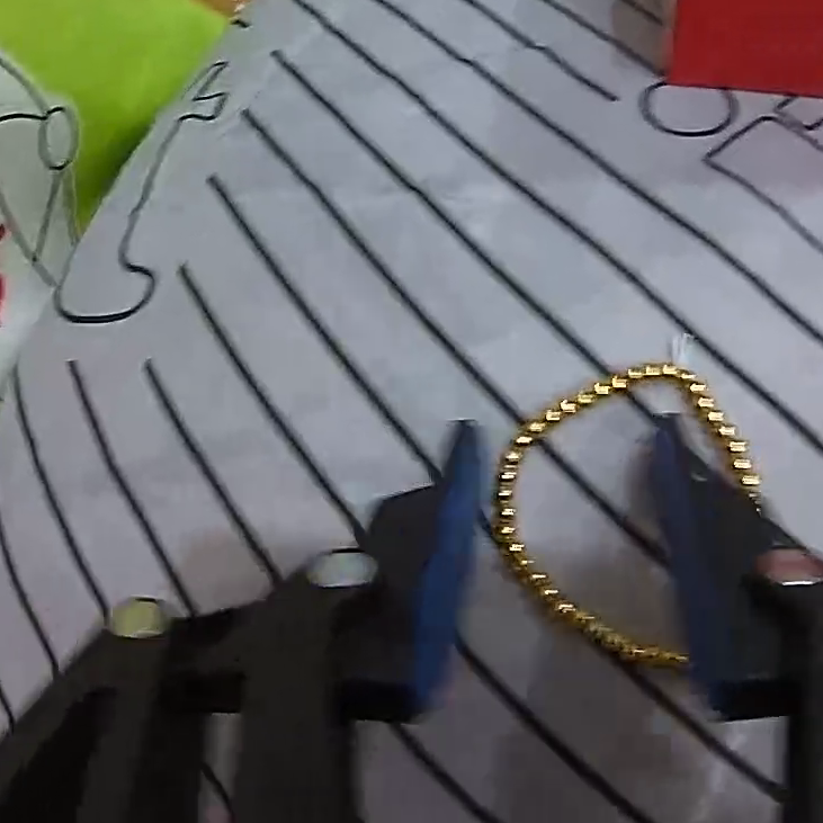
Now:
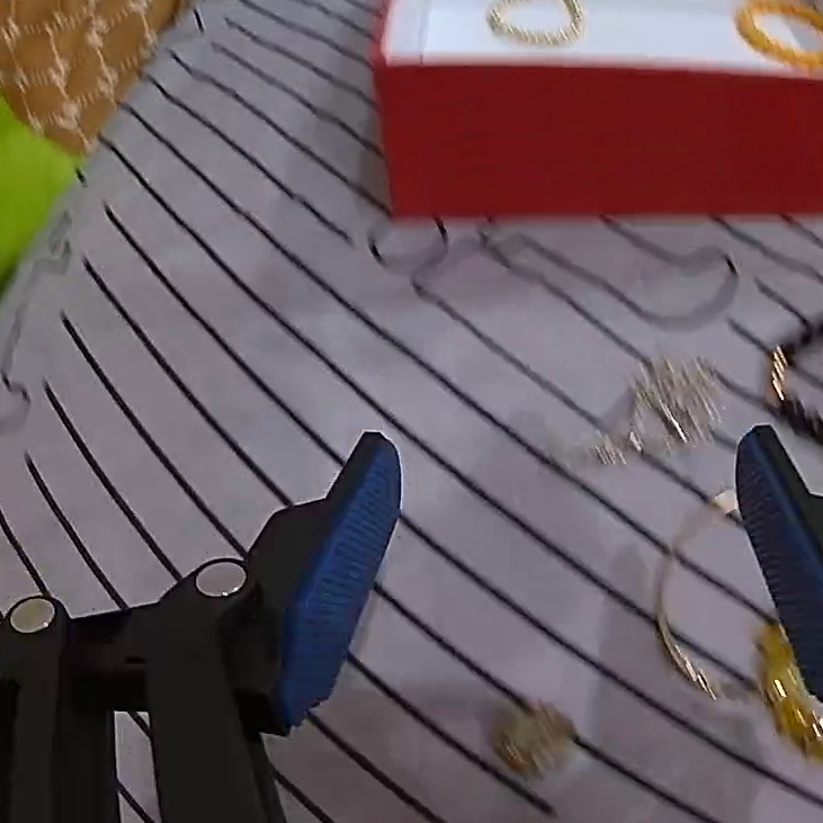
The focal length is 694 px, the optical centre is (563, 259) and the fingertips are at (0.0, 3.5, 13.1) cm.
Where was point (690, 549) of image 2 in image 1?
out of view
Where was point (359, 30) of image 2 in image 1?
out of view
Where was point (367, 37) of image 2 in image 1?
out of view
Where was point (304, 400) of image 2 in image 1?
[564, 297]
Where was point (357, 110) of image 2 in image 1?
out of view
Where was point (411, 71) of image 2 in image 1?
out of view
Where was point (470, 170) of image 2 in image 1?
[777, 18]
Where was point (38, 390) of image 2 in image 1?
[172, 273]
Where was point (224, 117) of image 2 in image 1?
out of view
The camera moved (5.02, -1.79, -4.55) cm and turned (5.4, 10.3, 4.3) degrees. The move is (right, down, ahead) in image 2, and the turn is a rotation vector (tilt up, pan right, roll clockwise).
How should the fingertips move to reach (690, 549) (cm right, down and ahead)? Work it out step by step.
In image 1: out of view, so can't triangulate
Depth by eye ~ 16.9 cm
Right of the camera ~ 3.4 cm
Down from the camera ~ 7.6 cm
From the fingertips = (right, down, depth) - fingertips = (3.4, 7.6, 16.9) - (0.0, 3.5, 13.1) = (3.4, 4.1, 3.8) cm
Is that point where the fingertips would close? no
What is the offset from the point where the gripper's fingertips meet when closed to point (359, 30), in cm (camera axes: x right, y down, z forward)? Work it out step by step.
In image 1: out of view, so can't triangulate
Depth by eye ~ 31.2 cm
Right of the camera ~ -9.8 cm
Down from the camera ~ -11.0 cm
From the fingertips = (right, down, depth) - fingertips = (-9.8, -11.0, 31.2) - (0.0, 3.5, 13.1) = (-9.8, -14.5, 18.1) cm
Is that point where the fingertips would close? no
